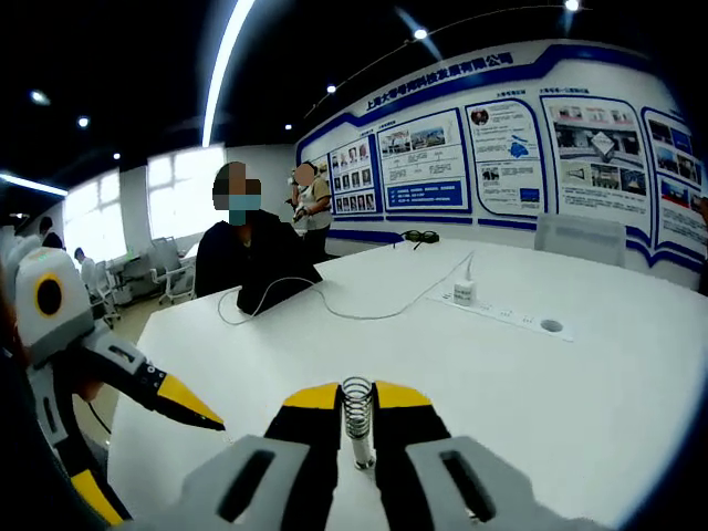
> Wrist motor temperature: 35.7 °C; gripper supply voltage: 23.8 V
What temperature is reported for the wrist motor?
The wrist motor temperature is reported as 35.7 °C.
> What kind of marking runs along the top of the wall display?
Chinese characters
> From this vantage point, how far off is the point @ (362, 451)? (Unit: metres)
0.13
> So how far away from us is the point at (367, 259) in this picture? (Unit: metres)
0.78
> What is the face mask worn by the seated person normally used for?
It is normally used to cover the nose and mouth in order to limit the spread of germs or dust.
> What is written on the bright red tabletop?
The tabletop is white rather than red, and no writing is evident on its surface.
